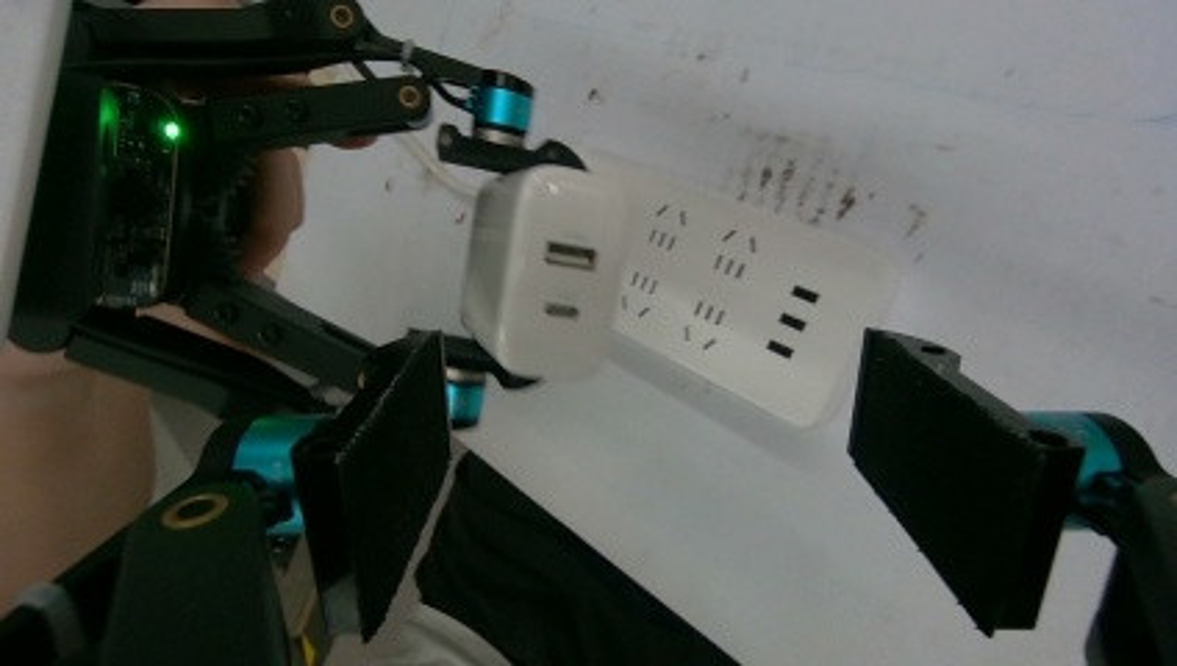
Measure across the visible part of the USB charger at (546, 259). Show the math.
Physical size ≈ 5.3 cm
Edge pixels: (530, 376), (560, 167)
Apparent size = √((560 − 530)² + (376 − 167)²) = 211 px
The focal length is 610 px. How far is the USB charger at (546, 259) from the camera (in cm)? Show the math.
Distance = focal length × physical size ÷ apparent size = 610 × 5.3 ÷ 211 = 15.3 cm
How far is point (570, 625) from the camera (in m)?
0.38
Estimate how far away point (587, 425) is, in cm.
37.7
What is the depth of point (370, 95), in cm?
14.9
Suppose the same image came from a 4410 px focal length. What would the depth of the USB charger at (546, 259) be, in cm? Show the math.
Distance = focal length × physical size ÷ apparent size = 4410 × 5.3 ÷ 211 = 110.8 cm
